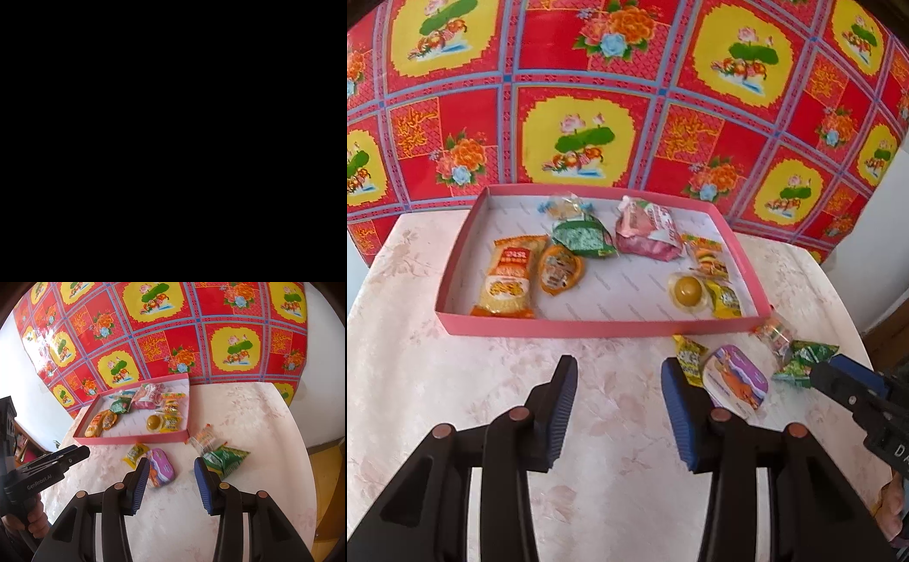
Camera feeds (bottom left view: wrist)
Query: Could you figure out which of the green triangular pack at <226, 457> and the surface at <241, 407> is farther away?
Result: surface at <241, 407>
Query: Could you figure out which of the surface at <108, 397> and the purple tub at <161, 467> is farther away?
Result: surface at <108, 397>
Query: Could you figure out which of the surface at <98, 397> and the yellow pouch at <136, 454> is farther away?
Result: surface at <98, 397>
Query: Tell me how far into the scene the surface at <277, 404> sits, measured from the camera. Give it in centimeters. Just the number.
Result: 20.8
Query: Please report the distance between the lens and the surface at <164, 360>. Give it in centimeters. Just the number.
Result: 27.9
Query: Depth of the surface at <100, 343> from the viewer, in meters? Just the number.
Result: 0.241
